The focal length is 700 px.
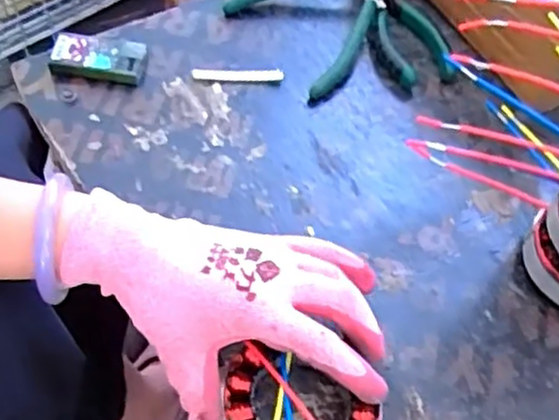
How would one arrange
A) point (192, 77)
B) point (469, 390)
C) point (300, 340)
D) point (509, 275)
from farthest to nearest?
point (192, 77) → point (509, 275) → point (469, 390) → point (300, 340)

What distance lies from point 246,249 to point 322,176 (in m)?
0.145

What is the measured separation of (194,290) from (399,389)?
146mm

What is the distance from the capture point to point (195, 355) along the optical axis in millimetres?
356

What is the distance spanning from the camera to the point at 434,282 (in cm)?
46.0

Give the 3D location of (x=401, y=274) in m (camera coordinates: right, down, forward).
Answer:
(0.080, 0.043, 0.460)

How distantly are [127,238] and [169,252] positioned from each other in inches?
0.88

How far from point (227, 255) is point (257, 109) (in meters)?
0.195

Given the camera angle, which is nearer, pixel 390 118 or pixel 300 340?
pixel 300 340

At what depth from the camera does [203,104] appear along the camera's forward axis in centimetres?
52.6

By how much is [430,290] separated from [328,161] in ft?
0.395

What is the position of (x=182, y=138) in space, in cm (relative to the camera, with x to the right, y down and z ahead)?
(-7.0, -5.0, 50.7)

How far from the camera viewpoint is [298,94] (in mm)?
541

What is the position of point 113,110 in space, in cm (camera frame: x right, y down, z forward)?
(-12.1, -7.1, 51.5)

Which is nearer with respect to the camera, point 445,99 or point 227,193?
point 227,193

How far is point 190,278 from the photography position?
350mm

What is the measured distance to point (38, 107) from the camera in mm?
516

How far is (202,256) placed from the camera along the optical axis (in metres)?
0.359

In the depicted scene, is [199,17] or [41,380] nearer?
[41,380]

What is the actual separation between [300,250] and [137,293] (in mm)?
97

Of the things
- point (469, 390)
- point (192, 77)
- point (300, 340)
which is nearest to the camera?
point (300, 340)

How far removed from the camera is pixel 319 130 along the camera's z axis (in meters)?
0.526

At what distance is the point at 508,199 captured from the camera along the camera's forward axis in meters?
0.496
